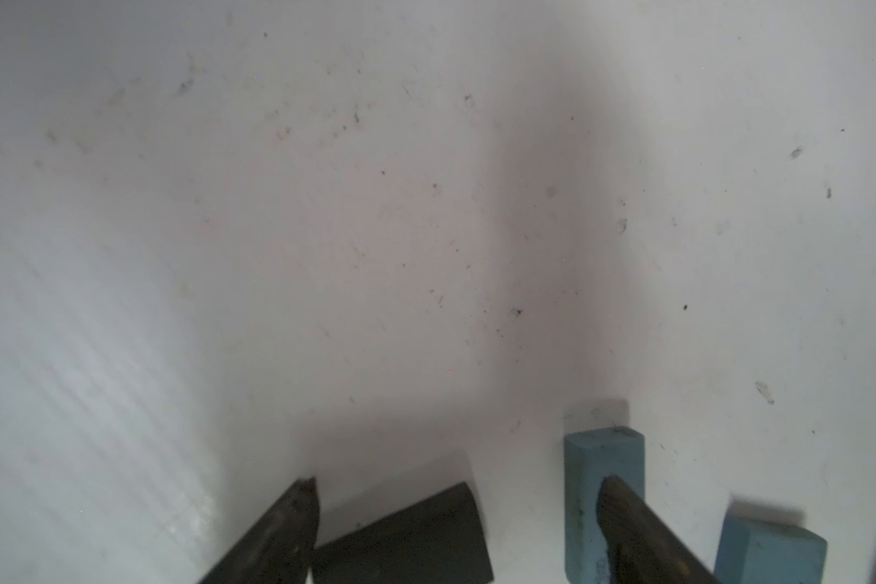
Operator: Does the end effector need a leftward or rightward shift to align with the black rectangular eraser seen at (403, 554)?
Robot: Left.
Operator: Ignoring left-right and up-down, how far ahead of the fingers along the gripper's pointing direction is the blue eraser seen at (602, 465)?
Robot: Around 15 mm.
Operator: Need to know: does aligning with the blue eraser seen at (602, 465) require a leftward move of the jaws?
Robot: Nope.
